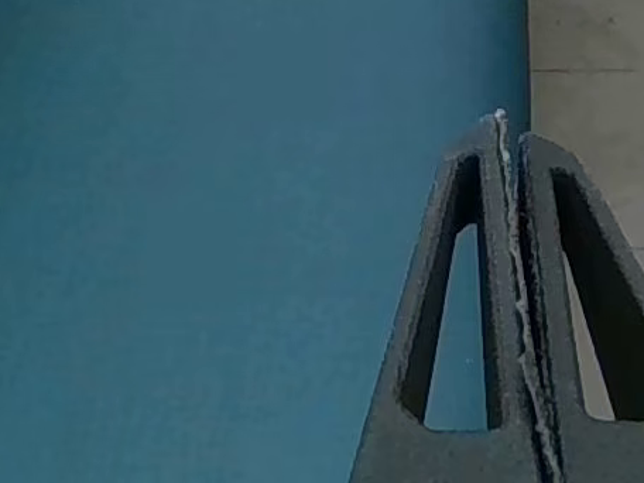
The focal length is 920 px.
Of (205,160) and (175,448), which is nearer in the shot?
(175,448)

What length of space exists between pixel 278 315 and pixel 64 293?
0.505 feet

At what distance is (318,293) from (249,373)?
0.071 meters

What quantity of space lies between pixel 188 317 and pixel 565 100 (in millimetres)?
908

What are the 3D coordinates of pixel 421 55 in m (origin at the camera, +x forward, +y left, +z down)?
(0.754, -0.084, -0.155)

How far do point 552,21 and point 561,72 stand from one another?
0.374 feet

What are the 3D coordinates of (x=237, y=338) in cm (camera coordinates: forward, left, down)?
(61.7, 5.2, 6.2)

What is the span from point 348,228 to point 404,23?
22.2cm

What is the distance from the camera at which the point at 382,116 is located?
0.719 m

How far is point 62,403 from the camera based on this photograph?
24.00 inches

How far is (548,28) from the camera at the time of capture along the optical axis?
145.6 centimetres

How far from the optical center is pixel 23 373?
0.627 m

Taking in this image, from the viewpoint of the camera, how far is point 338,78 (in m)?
0.753

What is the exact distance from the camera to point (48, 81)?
0.799m

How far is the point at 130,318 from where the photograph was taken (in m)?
0.639

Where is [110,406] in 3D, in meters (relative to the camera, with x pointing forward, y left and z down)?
(0.604, 0.130, 0.102)

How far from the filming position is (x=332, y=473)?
556 millimetres

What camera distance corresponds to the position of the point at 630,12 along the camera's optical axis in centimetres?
146.1

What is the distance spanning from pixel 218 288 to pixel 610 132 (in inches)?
33.81
